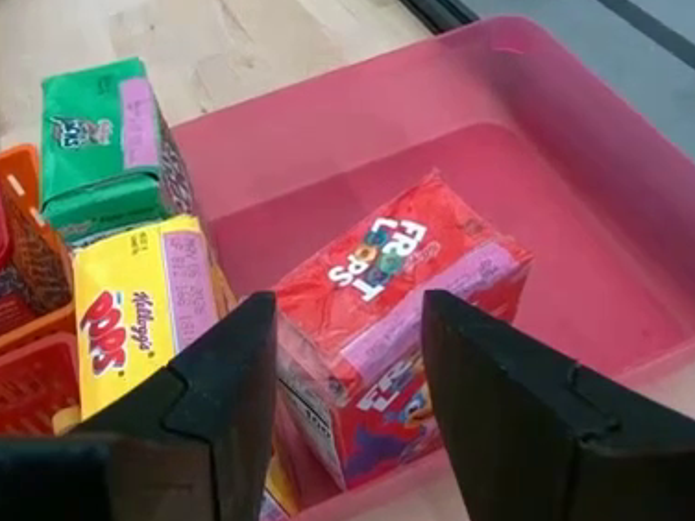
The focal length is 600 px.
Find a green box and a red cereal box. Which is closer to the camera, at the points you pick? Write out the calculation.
Green box: at (115, 187), depth: about 19.6 cm
Red cereal box: at (424, 246), depth: about 16.3 cm
Compare the depths: 16.3 < 19.6
Closer: red cereal box
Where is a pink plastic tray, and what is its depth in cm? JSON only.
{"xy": [666, 270], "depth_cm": 27.3}
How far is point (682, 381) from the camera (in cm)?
25.1
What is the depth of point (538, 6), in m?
1.66
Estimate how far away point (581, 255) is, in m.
0.29
